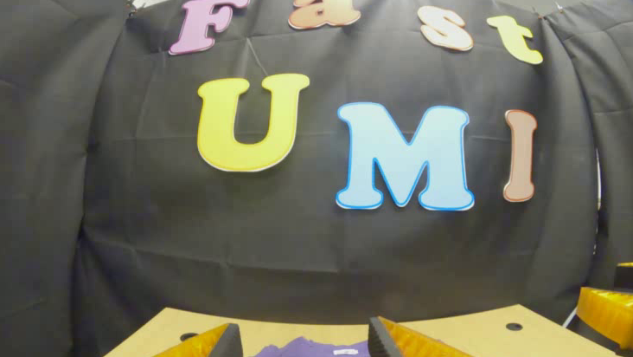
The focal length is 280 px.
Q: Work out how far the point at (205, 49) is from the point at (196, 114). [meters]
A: Around 0.286 meters, point to point.
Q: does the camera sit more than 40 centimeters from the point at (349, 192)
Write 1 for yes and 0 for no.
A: 1
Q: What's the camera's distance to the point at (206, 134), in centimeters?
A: Depth: 74.8 centimeters.
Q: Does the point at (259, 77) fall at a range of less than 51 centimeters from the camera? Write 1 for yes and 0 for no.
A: 0
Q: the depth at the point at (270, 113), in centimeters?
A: The point at (270, 113) sits about 76.1 centimeters away.
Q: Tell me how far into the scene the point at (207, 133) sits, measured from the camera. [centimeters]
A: It's roughly 74.9 centimeters from the lens.
